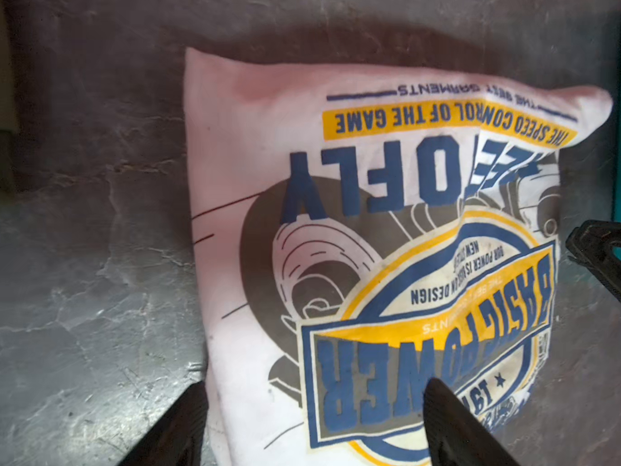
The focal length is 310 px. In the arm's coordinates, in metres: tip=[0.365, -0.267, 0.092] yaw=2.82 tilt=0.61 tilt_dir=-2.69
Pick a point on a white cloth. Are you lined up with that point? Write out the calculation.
White cloth: at (377, 267)
Going straight down, the gripper lands at: (274, 351)
Gap right in the picture ≈ 0.041 m
Gap up in the picture ≈ 0.032 m
Picture right, in the arm's axes = (cos(yaw), sin(yaw)) = (cos(2.82), sin(2.82)) = (-0.949, 0.316)
Picture up, in the arm's axes = (-sin(yaw), cos(yaw)) = (-0.316, -0.949)
Move = gap right × picture right + gap up × picture up = 0.041 × (-0.949, 0.316) + 0.032 × (-0.316, -0.949) = (-0.049, -0.017) m
New position = tip + move = (0.365, -0.267) + (-0.049, -0.017) = (0.316, -0.284) m
Distance to move = √((-0.049)² + (-0.017)²) = 0.052 m
Lined up (within 0.02 m)? 0.052 ≥ 0.02, so no
